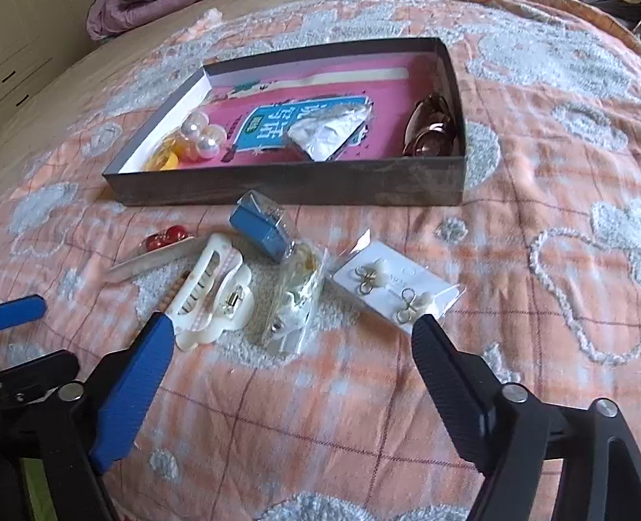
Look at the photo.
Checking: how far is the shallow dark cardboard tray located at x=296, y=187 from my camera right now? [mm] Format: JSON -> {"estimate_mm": 242}
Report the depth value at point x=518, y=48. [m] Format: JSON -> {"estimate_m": 0.356}
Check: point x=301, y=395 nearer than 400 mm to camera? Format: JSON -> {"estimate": true}
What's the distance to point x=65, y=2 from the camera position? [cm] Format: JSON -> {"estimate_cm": 158.2}
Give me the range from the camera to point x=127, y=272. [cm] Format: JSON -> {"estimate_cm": 25.0}
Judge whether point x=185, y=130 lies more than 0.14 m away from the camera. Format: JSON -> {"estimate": true}
